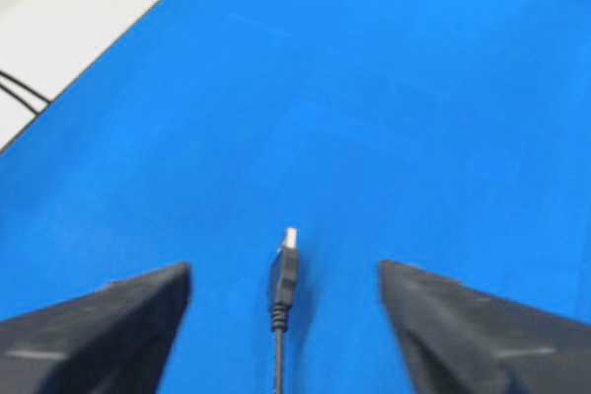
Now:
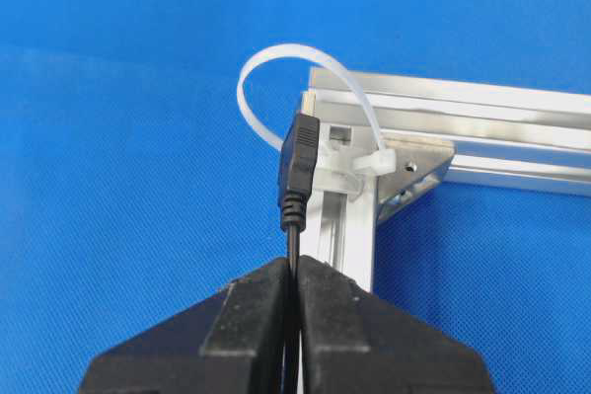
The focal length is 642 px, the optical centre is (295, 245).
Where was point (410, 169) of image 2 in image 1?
out of view
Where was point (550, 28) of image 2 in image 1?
out of view
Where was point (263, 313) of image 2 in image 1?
on the gripper
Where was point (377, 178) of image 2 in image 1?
out of view
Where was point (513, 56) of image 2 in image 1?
out of view
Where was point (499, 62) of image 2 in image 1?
out of view
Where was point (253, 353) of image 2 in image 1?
on the gripper
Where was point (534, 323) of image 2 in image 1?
out of view
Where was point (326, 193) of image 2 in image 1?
out of view
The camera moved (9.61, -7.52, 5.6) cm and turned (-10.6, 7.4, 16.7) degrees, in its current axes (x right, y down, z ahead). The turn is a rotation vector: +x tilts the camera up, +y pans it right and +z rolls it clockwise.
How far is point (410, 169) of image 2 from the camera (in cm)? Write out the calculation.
Match in image 1: out of view, so can't triangulate
Depth: about 23.0 cm
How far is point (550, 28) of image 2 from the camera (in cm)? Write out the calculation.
Match in image 1: out of view, so can't triangulate
Depth: about 29.1 cm
